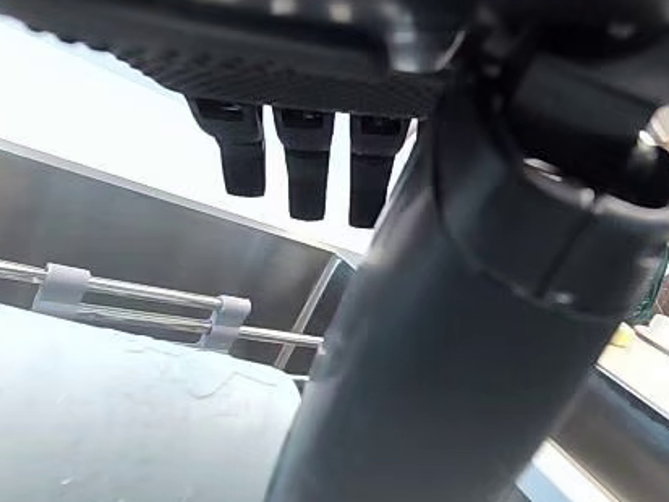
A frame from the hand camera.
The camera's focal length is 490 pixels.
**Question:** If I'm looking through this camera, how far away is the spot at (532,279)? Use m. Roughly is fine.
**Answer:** 0.07

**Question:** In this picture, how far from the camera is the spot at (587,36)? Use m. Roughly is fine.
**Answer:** 0.06

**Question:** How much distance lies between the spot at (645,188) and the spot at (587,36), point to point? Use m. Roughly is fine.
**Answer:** 0.03

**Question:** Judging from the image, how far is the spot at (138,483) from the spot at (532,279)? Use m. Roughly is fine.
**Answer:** 0.15

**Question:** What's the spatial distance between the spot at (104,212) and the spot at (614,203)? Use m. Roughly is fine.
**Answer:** 0.31

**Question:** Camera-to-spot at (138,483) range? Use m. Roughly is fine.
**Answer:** 0.17

